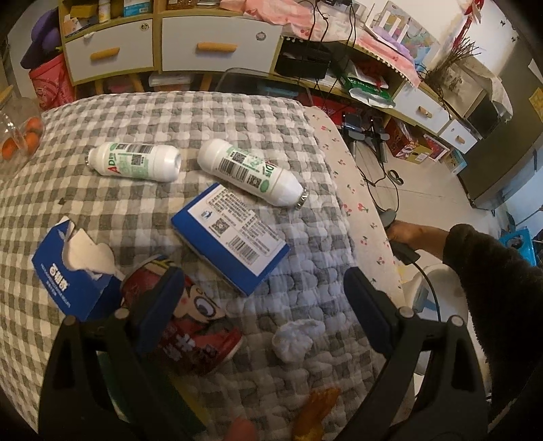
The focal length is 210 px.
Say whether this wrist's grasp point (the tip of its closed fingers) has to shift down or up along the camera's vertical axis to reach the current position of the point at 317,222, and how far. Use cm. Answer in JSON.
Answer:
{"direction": "up", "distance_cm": 2.5}

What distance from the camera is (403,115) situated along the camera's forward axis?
741 mm

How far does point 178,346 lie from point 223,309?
0.200 feet

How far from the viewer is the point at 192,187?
0.206 meters

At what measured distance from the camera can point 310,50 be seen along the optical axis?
20.64 inches

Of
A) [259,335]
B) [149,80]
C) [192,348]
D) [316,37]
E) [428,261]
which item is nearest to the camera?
[192,348]

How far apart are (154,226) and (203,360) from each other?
128 millimetres

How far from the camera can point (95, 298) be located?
0.379 ft

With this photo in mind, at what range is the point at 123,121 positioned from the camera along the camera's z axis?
225 millimetres

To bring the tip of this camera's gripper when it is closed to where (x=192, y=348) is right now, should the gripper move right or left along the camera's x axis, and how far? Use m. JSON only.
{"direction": "left", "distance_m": 0.042}

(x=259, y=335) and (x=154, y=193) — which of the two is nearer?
(x=259, y=335)

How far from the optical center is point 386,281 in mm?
210

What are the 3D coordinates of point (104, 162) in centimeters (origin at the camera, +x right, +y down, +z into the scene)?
(-16.1, -5.1, 16.3)

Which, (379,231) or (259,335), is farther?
(379,231)

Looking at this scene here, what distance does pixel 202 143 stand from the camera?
0.236 meters

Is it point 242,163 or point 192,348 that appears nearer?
point 192,348

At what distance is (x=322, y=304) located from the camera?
0.177 m

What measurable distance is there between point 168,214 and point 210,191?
5.0cm

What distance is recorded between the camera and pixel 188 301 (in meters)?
0.120

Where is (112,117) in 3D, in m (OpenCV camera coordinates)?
(-0.219, -0.140, 0.223)

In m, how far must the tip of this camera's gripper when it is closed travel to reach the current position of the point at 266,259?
0.033

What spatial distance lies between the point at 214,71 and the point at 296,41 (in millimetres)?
285

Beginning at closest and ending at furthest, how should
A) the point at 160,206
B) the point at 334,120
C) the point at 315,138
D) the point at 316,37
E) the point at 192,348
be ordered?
the point at 192,348 < the point at 160,206 < the point at 315,138 < the point at 316,37 < the point at 334,120

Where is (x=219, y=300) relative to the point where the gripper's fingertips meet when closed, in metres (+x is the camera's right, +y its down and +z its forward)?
(-0.036, 0.038, 0.032)

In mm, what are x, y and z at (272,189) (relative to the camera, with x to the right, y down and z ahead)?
(8, -22, 191)

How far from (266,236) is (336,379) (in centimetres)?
15.6

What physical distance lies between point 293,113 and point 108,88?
2.525ft
